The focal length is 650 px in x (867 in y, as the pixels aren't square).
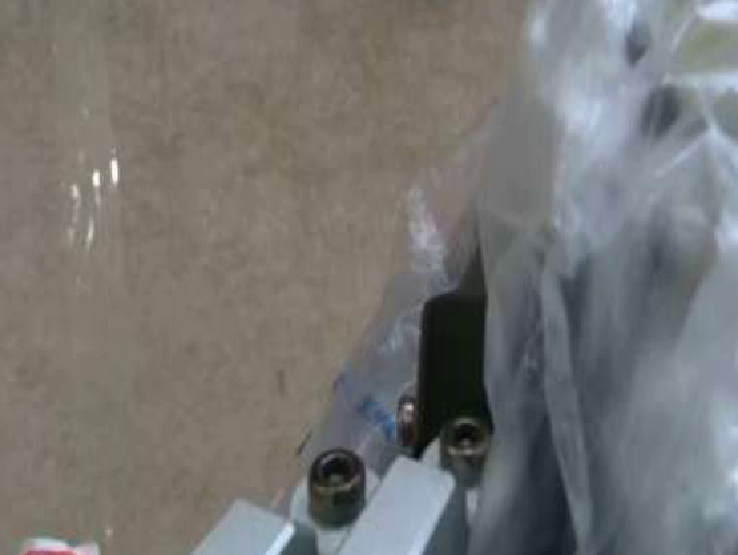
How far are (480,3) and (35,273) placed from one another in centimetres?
49.0

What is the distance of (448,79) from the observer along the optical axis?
26.70 inches

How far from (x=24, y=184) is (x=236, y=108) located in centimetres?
17.1

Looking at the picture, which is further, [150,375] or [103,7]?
[103,7]

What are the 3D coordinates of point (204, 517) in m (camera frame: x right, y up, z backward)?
(-0.110, -0.123, -0.465)

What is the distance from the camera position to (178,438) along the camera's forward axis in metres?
0.484

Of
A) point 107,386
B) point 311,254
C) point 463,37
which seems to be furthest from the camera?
point 463,37

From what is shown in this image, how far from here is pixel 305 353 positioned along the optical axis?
52.7 cm

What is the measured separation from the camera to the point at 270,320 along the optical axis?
533 mm

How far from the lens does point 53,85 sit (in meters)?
0.582

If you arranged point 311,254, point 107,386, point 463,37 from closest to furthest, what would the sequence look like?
1. point 107,386
2. point 311,254
3. point 463,37

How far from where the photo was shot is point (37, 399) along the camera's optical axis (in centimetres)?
47.8

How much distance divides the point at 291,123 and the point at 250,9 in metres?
0.110

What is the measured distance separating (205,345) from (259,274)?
6.2 cm

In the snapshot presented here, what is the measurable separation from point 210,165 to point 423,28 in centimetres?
26.0

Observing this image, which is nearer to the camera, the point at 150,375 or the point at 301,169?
the point at 150,375

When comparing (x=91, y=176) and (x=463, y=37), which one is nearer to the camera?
(x=91, y=176)

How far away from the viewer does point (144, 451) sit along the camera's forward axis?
18.76 inches

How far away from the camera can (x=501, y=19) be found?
2.408 feet

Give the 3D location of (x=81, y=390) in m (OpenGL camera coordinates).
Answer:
(-0.197, -0.059, -0.485)

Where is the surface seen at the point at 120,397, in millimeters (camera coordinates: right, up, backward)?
(-172, -63, -488)

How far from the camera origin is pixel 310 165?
60.0 cm

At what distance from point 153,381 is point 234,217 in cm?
12.3
